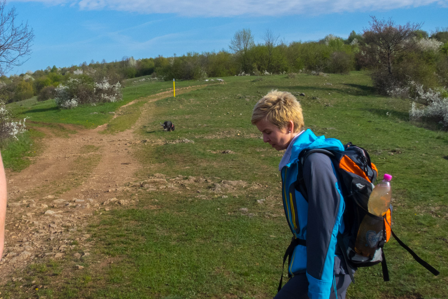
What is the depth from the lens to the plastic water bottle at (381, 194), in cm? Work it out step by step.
Opposite edges: (386, 173), (375, 215)
True span across the line of sight: about 27.5 cm
Span in pixels = sqrt((386 - 375)^2 + (215 - 173)^2) = 43 px
Focal length: about 410 px
Depth = focal length * true span / span in pixels = 410 * 27.5 / 43 = 262.2 cm
